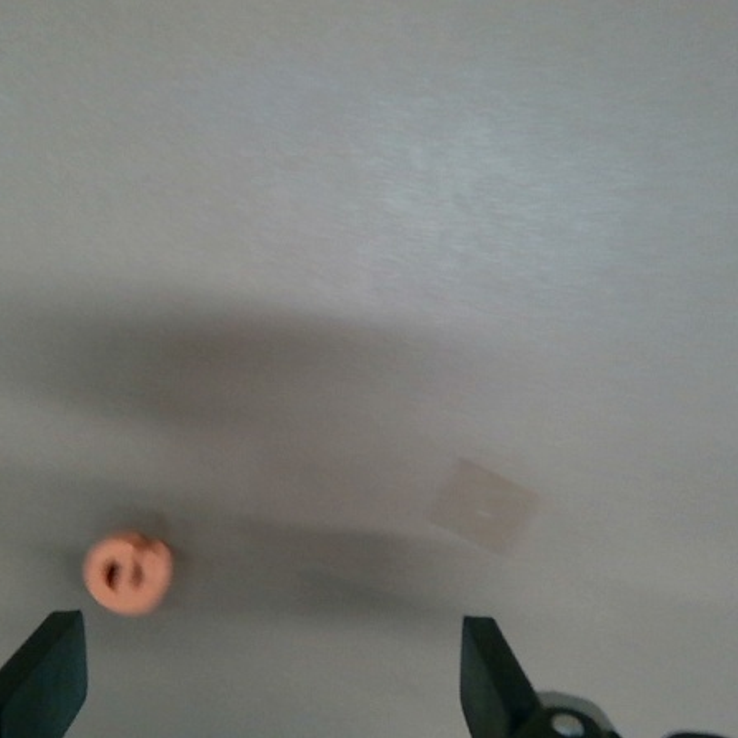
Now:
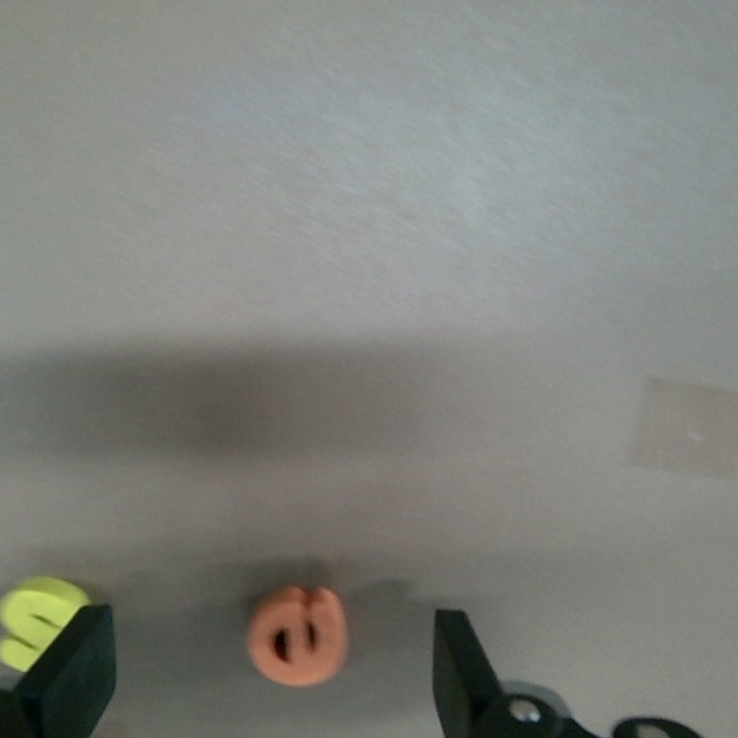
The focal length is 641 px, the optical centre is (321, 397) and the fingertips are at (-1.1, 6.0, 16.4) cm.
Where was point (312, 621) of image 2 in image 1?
[141, 564]
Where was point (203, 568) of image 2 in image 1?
[68, 495]
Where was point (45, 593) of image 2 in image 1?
out of view
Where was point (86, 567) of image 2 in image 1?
out of view
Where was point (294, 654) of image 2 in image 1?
[120, 585]
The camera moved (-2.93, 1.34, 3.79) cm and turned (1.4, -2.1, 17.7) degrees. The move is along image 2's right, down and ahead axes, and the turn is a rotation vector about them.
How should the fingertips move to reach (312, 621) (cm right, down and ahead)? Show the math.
In image 1: (141, 564)
Lens distortion: small
With the camera's turn undone = (141, 564) rotated by (-1.4, 2.1, -17.7) degrees = (226, 623)
Parallax in x = 226 - 312 = -86 px
Pixels from centre = 226 - 321 = -95 px
Depth = (focal length * move right - pixels from centre * move ahead) / parallax = (641 * (-2.93) - (-95) * 3.79) / (-86) = (-1878.13 - (-360.05)) / (-86) = -1518.08 / (-86) = 17.7 cm
Right of the camera = (x - centre x) * depth / focal length = (312 - 321) * 17.7 / 641 = -0.2 cm
Down from the camera = (y - centre y) * depth / focal length = (621 - 397) * 17.7 / 641 = 6.2 cm
Offset = (right, down, depth) - fingertips = (-0.2, 6.2, 17.7) - (-1.1, 6.0, 16.4) = (0.9, 0.2, 1.3) cm
Would closing now pinch that exact spot? maybe
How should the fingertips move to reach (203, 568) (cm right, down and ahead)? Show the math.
In image 1: (68, 495)
Lens distortion: small
With the camera's turn undone = (68, 495) rotated by (-1.4, 2.1, -17.7) degrees = (137, 578)
Parallax in x = 137 - 203 = -66 px
Pixels from centre = 137 - 321 = -184 px
Depth = (focal length * move right - pixels from centre * move ahead) / parallax = (641 * (-2.93) - (-184) * 3.79) / (-66) = (-1878.13 - (-697.36)) / (-66) = -1180.77 / (-66) = 17.9 cm
Right of the camera = (x - centre x) * depth / focal length = (203 - 321) * 17.9 / 641 = -3.3 cm
Down from the camera = (y - centre y) * depth / focal length = (568 - 397) * 17.9 / 641 = 4.8 cm
Offset = (right, down, depth) - fingertips = (-3.3, 4.8, 17.9) - (-1.1, 6.0, 16.4) = (-2.2, -1.2, 1.5) cm
Would closing now pinch that exact spot? no
